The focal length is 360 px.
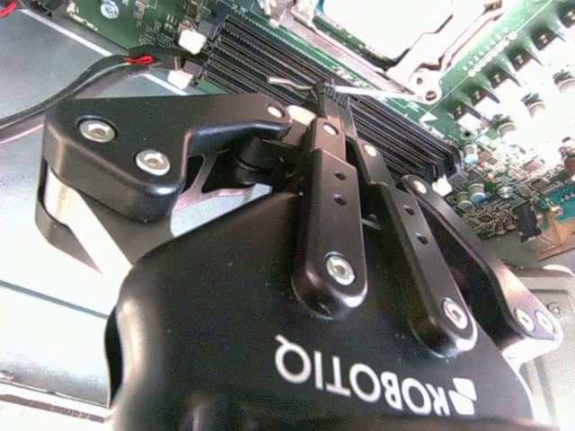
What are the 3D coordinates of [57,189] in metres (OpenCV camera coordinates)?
(-0.057, -0.005, 0.087)

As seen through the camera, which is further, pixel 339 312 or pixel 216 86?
pixel 216 86

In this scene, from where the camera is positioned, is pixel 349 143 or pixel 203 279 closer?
pixel 203 279

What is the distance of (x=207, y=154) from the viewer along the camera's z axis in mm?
112

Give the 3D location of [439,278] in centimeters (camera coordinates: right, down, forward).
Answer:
(3.8, 1.7, 8.8)

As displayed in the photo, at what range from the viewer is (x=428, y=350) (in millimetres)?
78

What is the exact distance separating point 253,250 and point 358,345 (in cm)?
2.9

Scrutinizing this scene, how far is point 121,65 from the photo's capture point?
15.4 centimetres

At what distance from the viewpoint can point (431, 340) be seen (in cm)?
7.7

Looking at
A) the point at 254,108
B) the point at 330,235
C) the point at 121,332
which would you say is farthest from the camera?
the point at 254,108

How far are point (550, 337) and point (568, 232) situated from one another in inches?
5.29

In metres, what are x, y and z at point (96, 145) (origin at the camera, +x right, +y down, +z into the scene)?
(-0.043, -0.015, 0.080)

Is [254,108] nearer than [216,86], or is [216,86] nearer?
[254,108]

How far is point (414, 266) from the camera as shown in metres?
0.09

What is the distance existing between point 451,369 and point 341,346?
2.7 centimetres

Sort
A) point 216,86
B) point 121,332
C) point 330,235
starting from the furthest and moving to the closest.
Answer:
point 216,86 > point 330,235 > point 121,332

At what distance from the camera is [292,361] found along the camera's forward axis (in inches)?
2.48

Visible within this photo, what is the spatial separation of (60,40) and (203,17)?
0.07 meters

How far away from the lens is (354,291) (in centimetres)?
7.4

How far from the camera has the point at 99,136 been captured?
8.2cm

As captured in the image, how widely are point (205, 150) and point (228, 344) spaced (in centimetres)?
6.5

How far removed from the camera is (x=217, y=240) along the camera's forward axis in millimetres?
76

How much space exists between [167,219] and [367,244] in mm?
54
